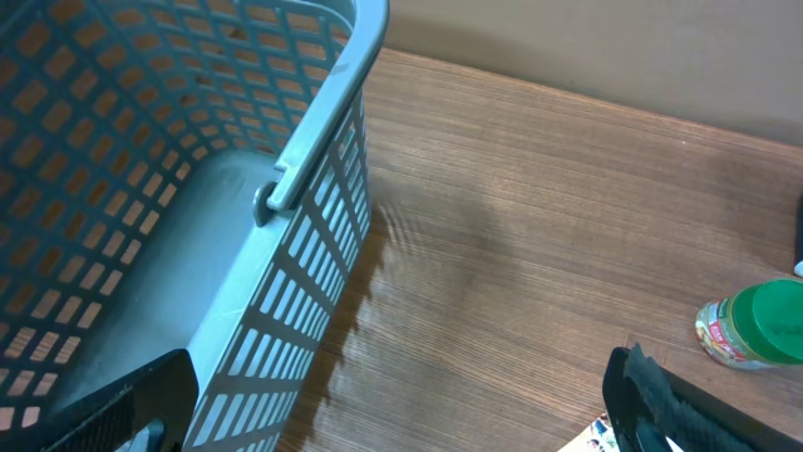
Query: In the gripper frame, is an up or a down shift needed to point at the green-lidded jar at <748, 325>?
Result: down
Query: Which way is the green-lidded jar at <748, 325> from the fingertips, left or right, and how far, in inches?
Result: right by 11.2 in
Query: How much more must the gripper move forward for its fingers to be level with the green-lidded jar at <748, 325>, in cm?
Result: approx. 19.2 cm
